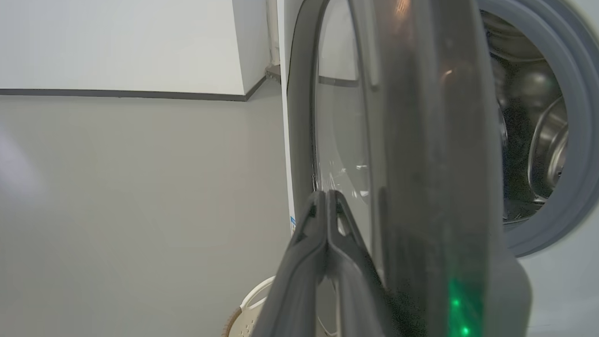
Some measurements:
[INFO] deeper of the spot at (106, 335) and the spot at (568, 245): spot at (106, 335)
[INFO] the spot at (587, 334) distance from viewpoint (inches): 8.5
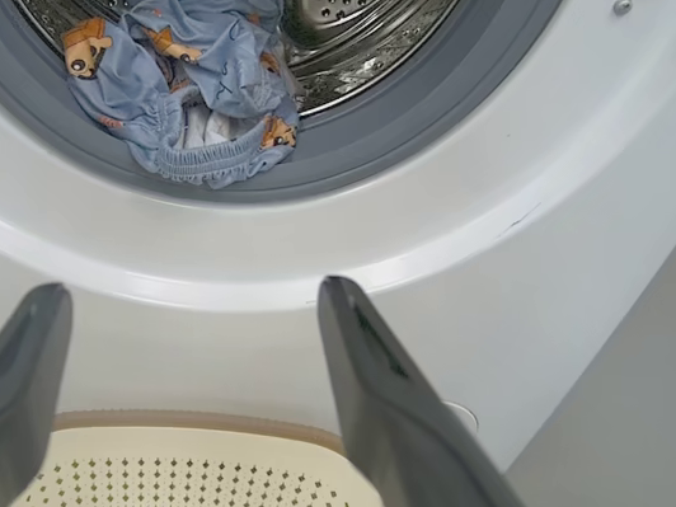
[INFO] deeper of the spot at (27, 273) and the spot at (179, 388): spot at (179, 388)
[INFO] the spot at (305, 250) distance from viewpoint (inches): 15.6
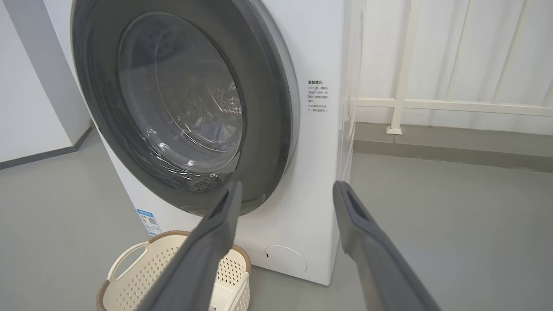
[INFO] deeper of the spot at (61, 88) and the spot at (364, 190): spot at (61, 88)
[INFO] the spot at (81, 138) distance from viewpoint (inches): 61.8
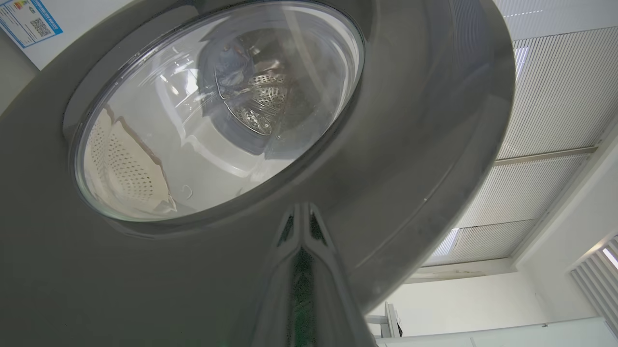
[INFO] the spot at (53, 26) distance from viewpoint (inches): 14.4
